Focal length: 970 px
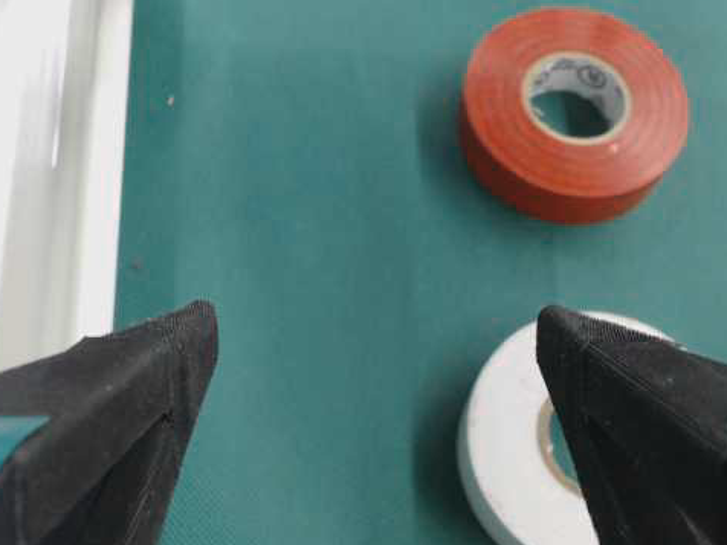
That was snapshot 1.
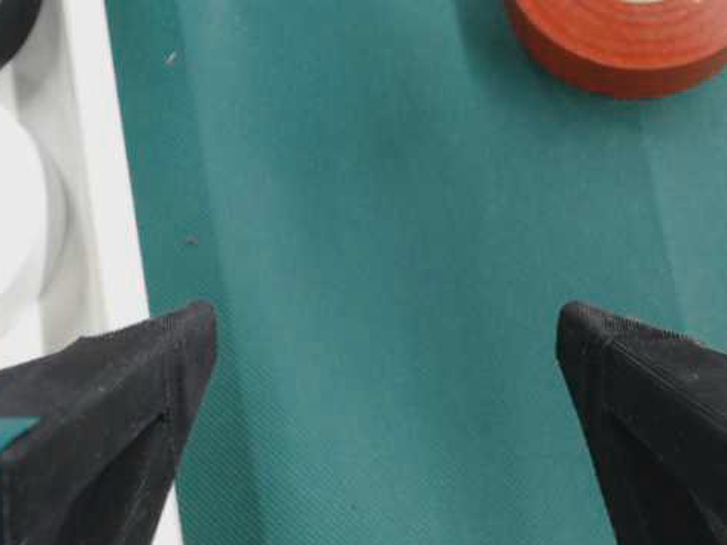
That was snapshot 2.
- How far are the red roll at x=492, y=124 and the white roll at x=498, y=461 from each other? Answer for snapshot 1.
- 110 mm
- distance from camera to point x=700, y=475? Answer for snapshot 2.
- 103 mm
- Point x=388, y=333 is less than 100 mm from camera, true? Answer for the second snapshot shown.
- No
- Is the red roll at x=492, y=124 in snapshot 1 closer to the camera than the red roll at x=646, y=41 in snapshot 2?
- No
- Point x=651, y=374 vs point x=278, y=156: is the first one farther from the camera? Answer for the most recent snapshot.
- No
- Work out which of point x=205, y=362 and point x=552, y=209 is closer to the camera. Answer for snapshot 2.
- Point x=205, y=362
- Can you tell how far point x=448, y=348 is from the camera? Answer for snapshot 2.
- 255 mm
